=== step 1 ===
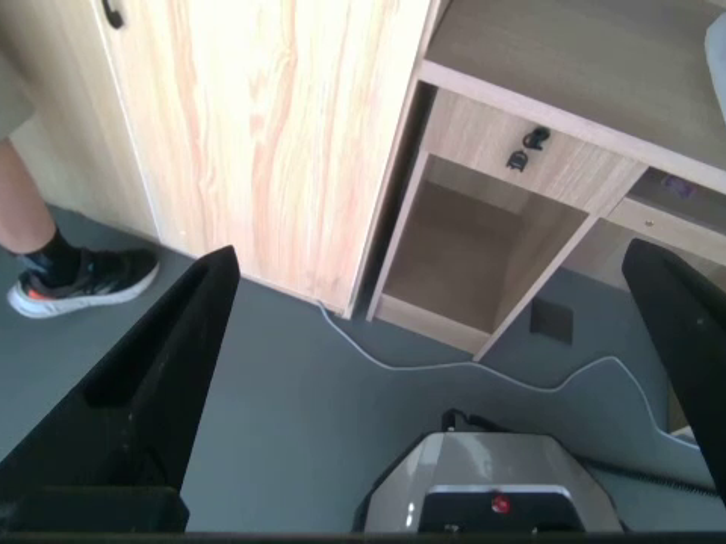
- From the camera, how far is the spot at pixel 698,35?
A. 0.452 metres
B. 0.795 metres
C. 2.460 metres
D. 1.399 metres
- B. 0.795 metres
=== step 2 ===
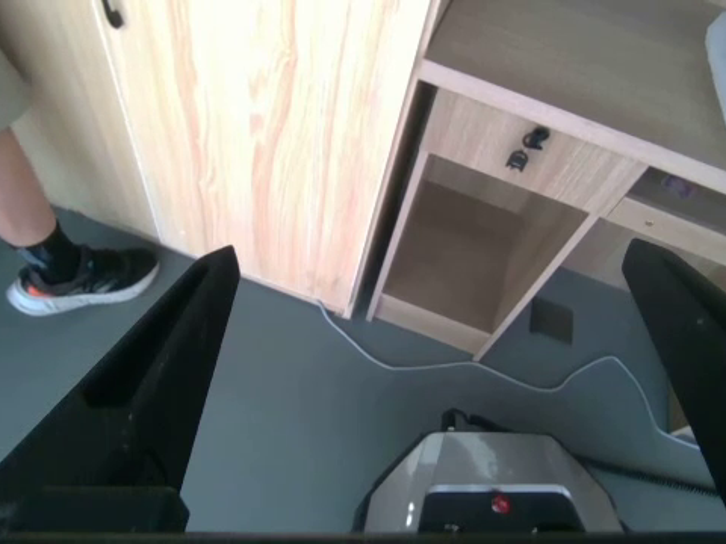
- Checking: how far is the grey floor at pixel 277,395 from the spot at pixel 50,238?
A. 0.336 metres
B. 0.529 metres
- B. 0.529 metres
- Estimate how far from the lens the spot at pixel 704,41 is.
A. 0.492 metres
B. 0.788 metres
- B. 0.788 metres
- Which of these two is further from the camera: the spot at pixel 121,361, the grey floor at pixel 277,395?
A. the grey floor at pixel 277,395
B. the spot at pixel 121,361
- A. the grey floor at pixel 277,395
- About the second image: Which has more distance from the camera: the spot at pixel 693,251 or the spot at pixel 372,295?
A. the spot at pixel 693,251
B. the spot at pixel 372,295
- B. the spot at pixel 372,295
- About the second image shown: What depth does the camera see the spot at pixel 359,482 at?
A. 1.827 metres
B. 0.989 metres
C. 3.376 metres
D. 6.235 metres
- B. 0.989 metres
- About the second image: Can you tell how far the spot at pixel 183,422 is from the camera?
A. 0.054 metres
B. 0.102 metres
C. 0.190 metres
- B. 0.102 metres
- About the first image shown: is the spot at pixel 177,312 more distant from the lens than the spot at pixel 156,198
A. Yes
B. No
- B. No
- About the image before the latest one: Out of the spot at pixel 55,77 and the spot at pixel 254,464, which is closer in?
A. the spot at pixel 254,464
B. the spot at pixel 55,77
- B. the spot at pixel 55,77
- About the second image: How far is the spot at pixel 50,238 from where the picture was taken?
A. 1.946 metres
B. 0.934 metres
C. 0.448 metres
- B. 0.934 metres
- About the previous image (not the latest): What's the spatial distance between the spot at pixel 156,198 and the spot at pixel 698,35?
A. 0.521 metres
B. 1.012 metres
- B. 1.012 metres
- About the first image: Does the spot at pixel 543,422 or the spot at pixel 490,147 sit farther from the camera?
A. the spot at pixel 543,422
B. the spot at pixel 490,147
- A. the spot at pixel 543,422
